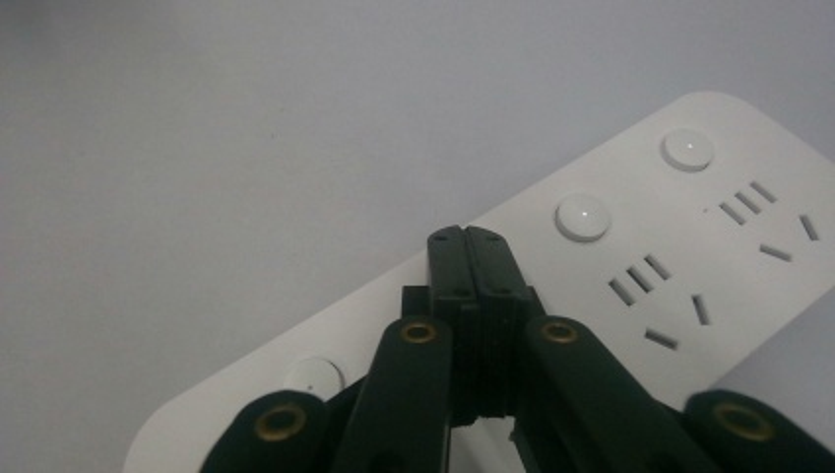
### Determine the physical width of the round switch button at column 583, row 219. Roughly is fine.
14 mm.

### What's the z-distance of the power strip from the camera?
[A] 434 mm
[B] 115 mm
[C] 223 mm
B

### Estimate the camera's range to the round switch button at column 583, row 219.
[A] 165 mm
[B] 117 mm
B

